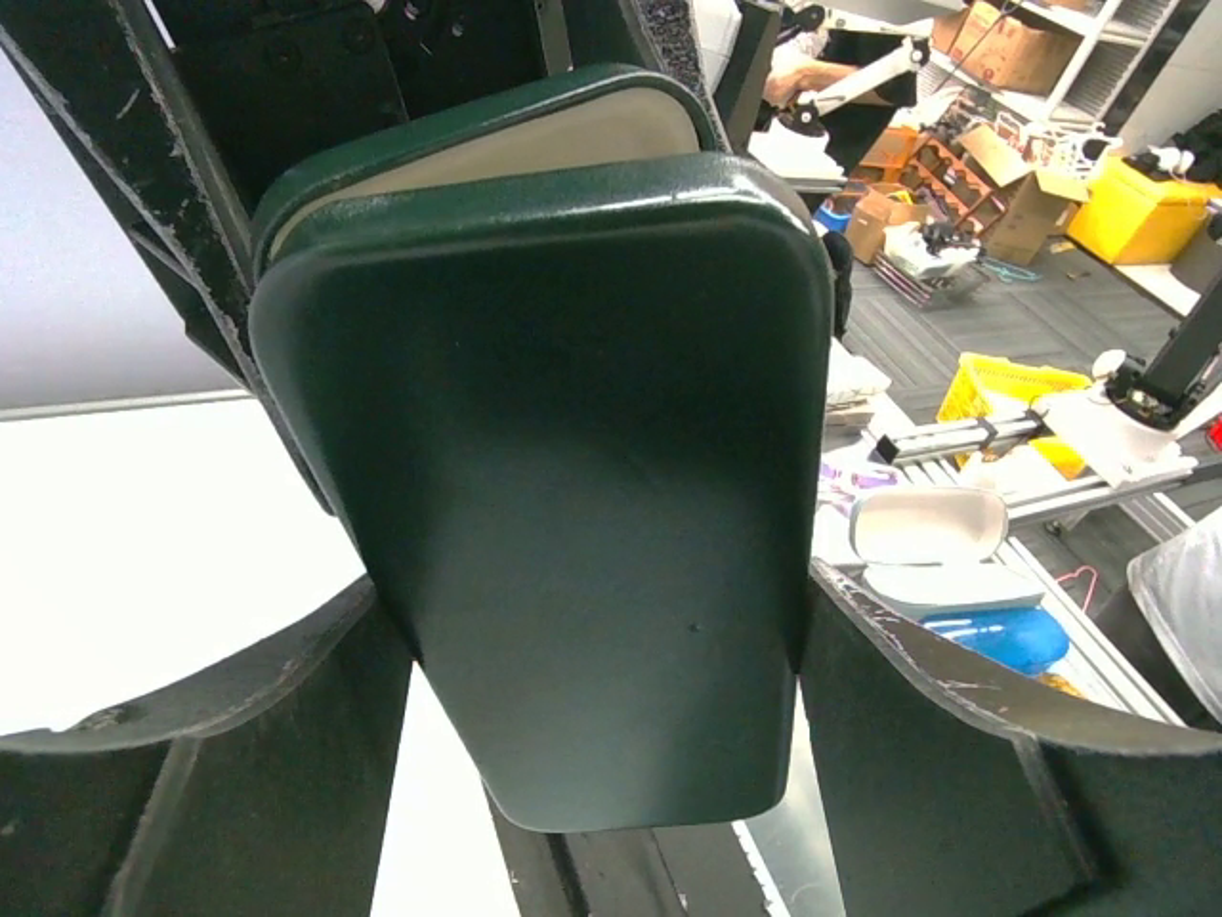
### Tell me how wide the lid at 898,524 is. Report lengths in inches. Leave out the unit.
2.9

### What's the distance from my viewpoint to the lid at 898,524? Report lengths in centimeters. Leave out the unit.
74.3

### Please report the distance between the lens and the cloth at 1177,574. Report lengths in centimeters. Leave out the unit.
84.0

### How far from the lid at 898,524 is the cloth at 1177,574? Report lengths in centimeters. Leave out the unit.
37.5

